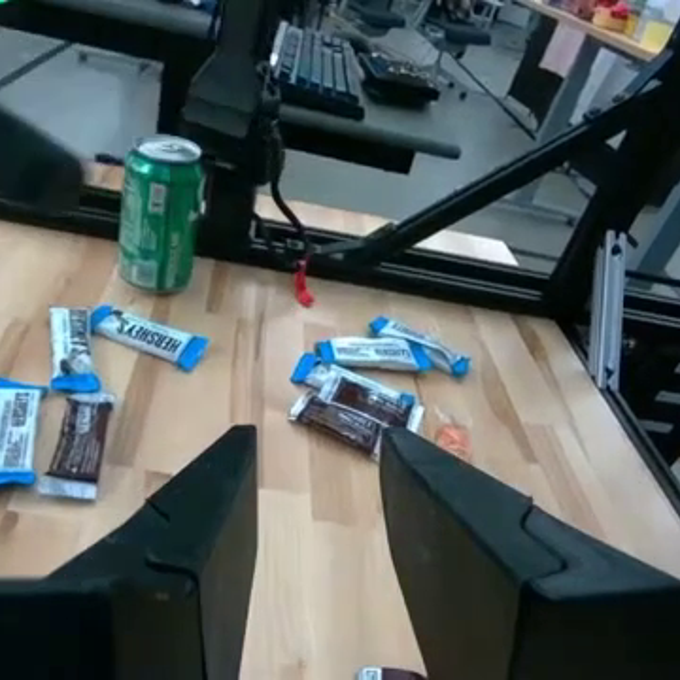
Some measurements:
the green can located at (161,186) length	12.6 cm
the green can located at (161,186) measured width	6.2 cm
